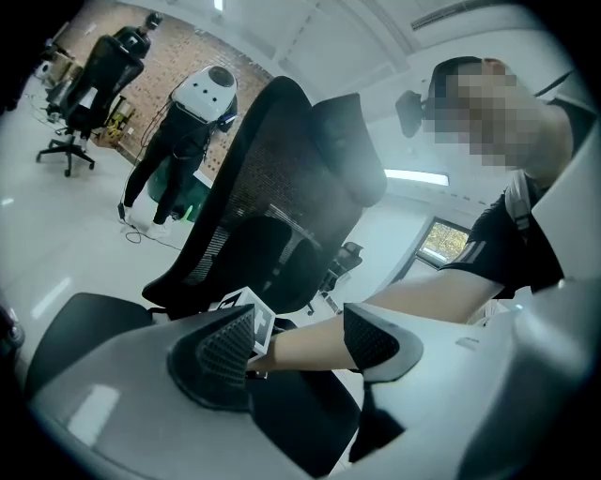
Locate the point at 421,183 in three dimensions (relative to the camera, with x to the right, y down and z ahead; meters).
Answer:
(2.235, -1.038, 2.098)

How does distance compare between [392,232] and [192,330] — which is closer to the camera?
[192,330]

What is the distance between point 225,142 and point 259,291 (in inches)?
90.75

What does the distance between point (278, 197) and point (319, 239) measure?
0.673 feet

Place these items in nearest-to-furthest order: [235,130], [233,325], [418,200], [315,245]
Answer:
[233,325], [315,245], [235,130], [418,200]

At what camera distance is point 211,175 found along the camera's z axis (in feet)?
5.537

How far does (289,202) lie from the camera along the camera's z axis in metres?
0.326

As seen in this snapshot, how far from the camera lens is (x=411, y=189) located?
7.884 ft

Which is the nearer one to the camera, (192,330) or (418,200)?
(192,330)

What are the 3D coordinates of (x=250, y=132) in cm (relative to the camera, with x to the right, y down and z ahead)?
(-9.1, -18.7, 20.7)

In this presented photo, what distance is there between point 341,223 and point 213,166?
2131 mm

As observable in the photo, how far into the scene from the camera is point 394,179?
2.551 meters

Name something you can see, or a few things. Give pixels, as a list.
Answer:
- black padded chair seat [306,417]

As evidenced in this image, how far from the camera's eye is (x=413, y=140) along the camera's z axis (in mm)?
1528

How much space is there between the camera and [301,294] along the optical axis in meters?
0.478

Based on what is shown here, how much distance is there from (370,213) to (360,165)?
3147 mm

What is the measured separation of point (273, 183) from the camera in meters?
0.282

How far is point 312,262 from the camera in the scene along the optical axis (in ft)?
1.492
